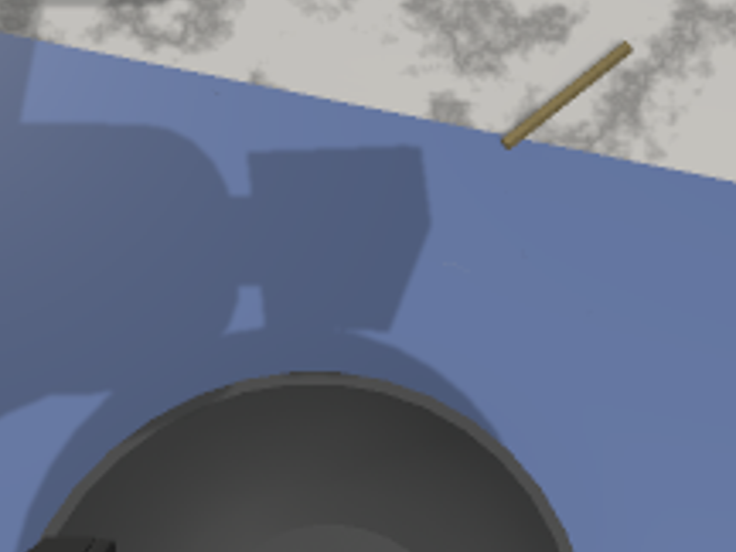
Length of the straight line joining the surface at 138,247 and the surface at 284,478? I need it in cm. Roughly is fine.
8 centimetres
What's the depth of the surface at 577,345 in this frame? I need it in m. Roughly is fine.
0.34 metres
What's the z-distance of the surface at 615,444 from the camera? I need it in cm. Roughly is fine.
33 centimetres
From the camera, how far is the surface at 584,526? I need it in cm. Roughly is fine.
33 centimetres
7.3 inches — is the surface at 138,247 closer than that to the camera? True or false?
false
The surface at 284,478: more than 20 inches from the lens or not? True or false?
false
